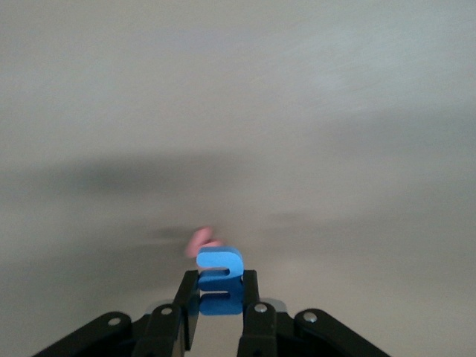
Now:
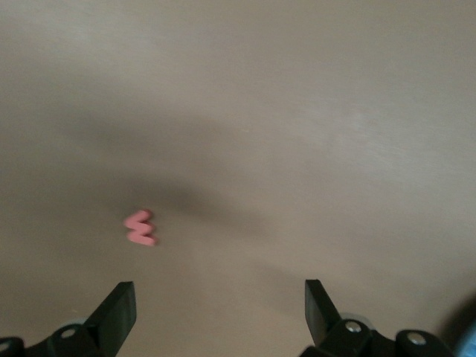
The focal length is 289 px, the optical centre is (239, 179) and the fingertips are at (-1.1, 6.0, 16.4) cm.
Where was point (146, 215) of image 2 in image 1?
[207, 230]
